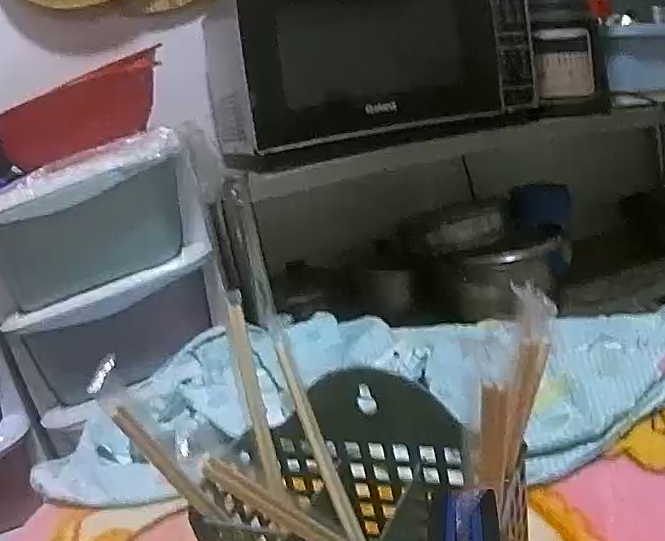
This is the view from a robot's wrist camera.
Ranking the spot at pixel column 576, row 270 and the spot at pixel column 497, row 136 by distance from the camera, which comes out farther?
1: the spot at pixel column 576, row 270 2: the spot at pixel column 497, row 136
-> 1
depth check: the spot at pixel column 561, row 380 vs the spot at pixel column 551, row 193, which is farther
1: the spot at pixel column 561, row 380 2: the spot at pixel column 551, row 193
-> 2
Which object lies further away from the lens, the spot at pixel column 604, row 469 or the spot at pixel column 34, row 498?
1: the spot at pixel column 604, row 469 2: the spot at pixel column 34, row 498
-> 2
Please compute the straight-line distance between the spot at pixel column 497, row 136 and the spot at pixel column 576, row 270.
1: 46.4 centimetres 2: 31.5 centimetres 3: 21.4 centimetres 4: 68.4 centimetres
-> 1
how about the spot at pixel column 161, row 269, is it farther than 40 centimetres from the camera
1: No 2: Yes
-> 2
